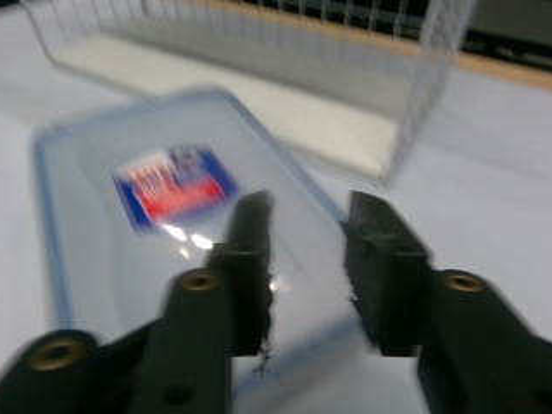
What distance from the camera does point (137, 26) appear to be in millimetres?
478

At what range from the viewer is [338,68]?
397mm

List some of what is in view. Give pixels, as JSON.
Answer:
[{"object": "clear rectangular plastic lidded container", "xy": [166, 225]}]

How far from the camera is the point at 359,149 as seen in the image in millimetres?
295

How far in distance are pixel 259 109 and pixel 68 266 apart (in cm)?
22.8

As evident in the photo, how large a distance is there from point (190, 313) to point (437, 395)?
0.143 ft

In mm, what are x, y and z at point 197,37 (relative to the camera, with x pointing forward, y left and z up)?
(454, 96, 207)

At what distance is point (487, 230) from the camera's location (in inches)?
10.08

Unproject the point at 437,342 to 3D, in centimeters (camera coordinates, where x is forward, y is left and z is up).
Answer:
(6.1, -2.6, -2.2)

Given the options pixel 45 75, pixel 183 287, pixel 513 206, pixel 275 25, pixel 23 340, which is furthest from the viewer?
pixel 275 25

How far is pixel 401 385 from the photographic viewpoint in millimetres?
183

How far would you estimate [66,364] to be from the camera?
55 millimetres

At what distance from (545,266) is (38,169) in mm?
301

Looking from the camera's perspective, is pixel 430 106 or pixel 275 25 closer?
pixel 430 106

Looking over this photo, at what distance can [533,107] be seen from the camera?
37.1 centimetres

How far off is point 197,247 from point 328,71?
298 millimetres

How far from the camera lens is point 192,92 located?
9.83 inches

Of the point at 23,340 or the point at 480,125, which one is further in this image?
the point at 480,125
